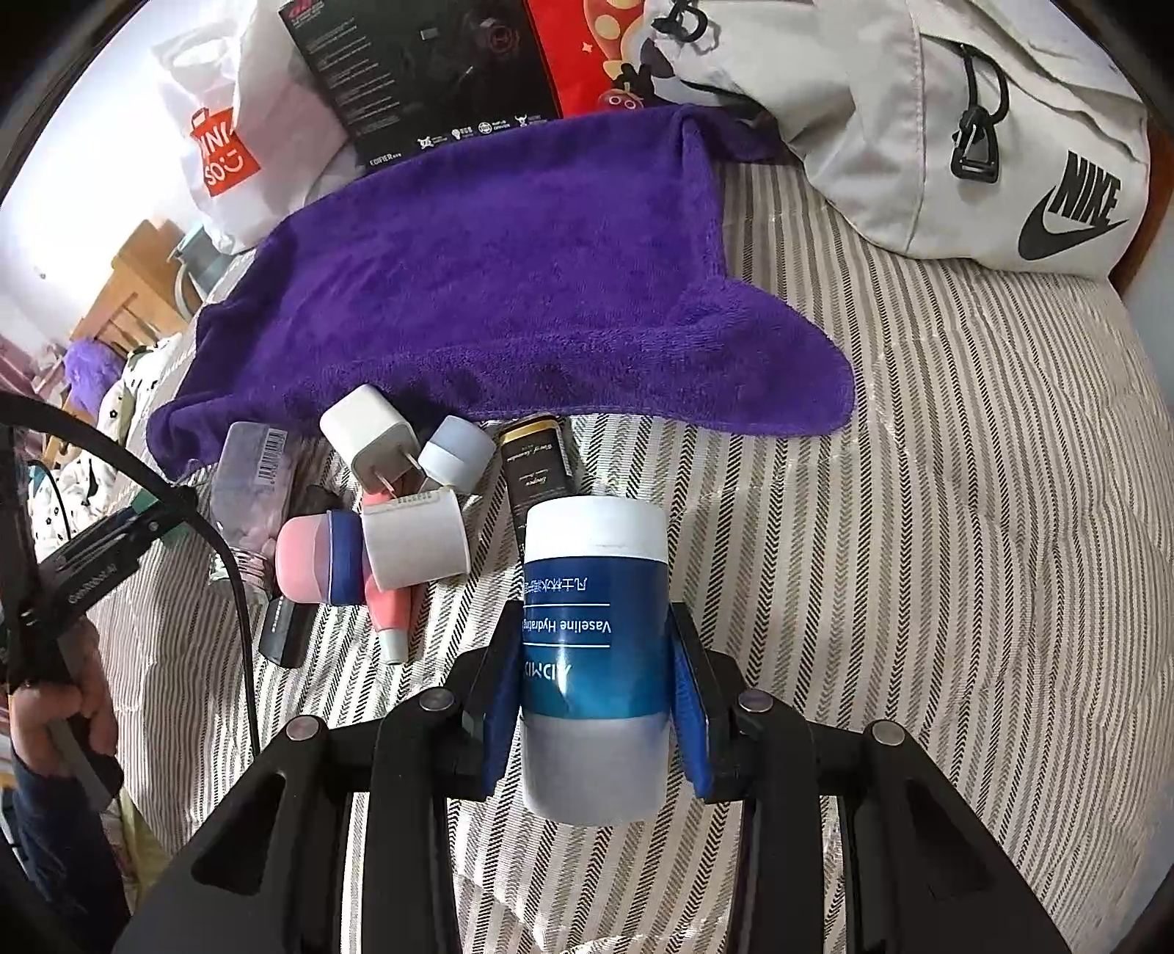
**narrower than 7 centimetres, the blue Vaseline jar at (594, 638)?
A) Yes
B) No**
A)

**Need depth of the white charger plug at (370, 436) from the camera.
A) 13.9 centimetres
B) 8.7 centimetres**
A)

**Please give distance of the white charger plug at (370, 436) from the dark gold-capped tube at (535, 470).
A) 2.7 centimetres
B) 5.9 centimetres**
B)

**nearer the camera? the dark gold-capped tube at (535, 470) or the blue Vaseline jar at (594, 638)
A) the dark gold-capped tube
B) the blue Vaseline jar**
B)

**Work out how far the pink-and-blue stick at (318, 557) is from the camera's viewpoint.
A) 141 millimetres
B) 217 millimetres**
A)

